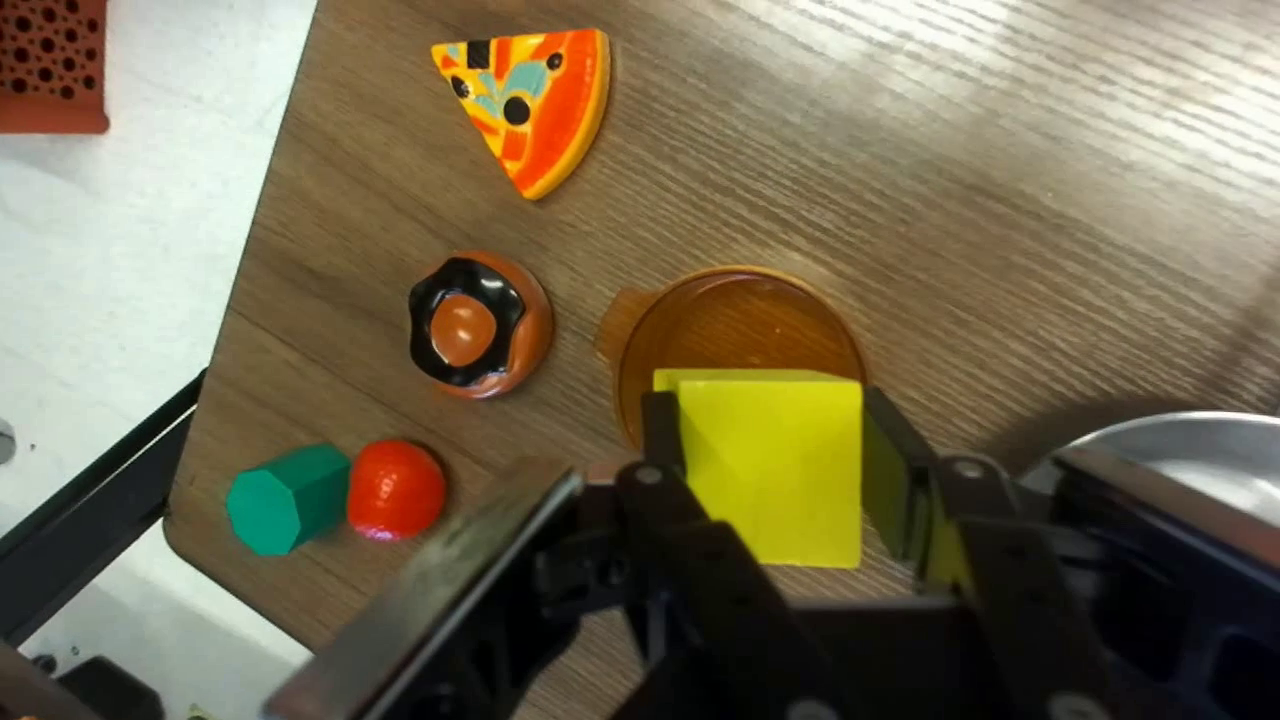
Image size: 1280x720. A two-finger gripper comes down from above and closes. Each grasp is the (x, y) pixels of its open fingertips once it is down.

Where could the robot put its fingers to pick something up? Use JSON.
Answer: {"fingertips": [[378, 413], [451, 539]]}

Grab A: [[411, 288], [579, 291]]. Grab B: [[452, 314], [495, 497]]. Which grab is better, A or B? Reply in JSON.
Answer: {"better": "A", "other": "finger_hits_object"}

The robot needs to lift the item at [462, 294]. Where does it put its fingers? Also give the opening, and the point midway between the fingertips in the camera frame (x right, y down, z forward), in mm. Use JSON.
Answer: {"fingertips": [[464, 224], [520, 412]], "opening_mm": 80, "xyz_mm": [-59, -16, 298]}

